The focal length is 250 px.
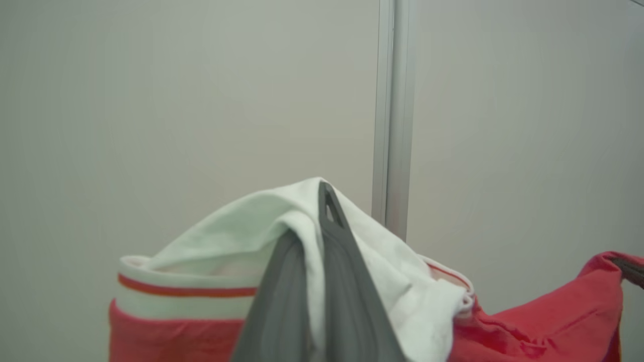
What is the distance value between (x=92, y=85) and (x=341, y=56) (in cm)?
33.7

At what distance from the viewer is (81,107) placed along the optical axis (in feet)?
0.970

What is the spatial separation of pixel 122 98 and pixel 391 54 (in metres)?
0.396

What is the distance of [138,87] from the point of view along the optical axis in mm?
312

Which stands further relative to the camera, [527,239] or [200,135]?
[527,239]

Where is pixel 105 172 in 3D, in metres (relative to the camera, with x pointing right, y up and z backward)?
(-0.271, -0.001, -0.301)

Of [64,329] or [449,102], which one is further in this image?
[449,102]

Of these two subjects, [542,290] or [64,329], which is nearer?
[64,329]

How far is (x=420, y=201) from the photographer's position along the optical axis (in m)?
0.434

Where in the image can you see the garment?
[543,322]

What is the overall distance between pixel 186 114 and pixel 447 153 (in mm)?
427

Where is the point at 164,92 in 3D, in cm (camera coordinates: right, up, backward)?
(-20.6, 10.5, -32.0)

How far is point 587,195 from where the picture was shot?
545 millimetres

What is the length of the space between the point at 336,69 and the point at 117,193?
34.7 centimetres

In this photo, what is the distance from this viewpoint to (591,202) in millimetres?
551

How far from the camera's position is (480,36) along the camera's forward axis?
0.440 meters

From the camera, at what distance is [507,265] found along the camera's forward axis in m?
0.493

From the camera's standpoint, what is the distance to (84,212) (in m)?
0.296
